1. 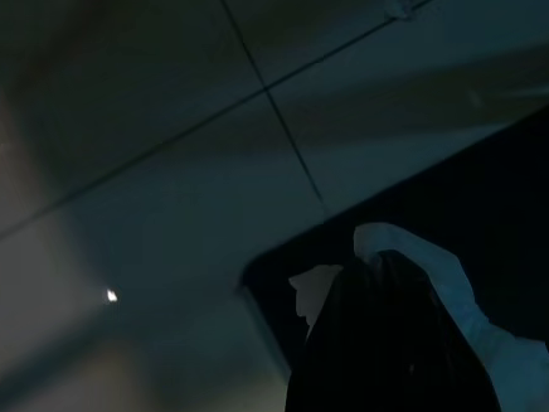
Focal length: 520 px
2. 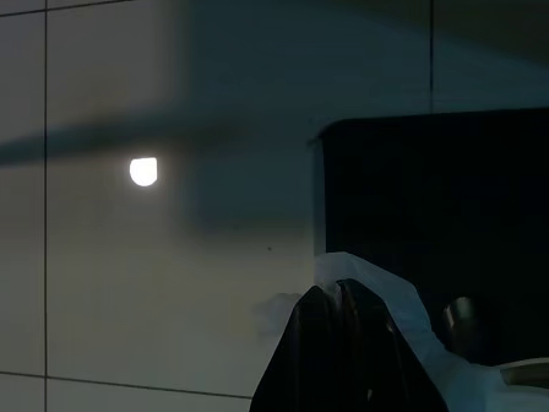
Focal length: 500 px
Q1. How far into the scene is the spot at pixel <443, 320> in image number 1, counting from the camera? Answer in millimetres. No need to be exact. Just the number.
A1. 75

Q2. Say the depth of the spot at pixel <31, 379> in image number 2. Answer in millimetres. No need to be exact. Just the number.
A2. 801

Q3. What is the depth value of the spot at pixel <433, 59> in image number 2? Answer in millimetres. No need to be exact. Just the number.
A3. 643

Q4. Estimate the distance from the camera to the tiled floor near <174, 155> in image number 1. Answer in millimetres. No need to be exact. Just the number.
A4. 745

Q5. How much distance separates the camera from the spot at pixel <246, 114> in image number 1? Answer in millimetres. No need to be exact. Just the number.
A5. 709

